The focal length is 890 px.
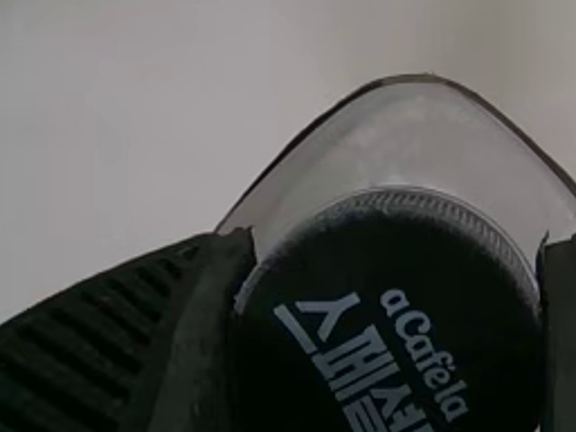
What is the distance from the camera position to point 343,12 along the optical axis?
12.83 inches

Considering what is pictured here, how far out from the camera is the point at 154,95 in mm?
339

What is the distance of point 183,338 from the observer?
9.9 centimetres

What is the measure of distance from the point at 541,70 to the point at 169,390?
0.828ft

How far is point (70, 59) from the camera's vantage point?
1.133 feet

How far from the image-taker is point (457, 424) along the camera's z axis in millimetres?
102

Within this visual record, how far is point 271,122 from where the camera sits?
330 mm

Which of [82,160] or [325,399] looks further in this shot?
[82,160]

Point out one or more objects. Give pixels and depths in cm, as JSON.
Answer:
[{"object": "dark cap", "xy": [394, 358], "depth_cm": 10.2}]

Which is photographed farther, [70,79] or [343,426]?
[70,79]

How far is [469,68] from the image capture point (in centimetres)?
31.6

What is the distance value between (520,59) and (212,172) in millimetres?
120

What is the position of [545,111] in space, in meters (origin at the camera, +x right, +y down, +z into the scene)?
(0.093, -0.038, 0.310)

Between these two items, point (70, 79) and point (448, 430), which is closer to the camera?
point (448, 430)

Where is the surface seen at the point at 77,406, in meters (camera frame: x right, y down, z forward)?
(-0.019, 0.018, 0.090)

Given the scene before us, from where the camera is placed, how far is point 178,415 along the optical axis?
0.285 ft

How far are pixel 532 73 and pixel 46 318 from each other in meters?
0.25

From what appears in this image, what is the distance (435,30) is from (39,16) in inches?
5.79
